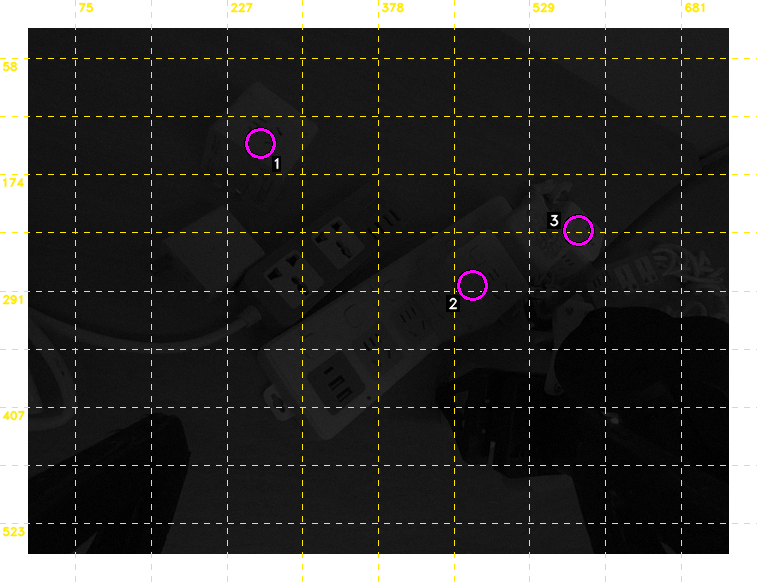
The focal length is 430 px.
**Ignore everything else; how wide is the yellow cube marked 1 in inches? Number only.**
2.3

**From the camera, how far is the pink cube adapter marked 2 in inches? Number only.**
12.2

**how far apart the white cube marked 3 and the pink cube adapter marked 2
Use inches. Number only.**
8.1

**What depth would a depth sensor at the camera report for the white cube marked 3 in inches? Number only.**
17.5

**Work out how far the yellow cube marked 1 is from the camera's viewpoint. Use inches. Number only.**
11.7

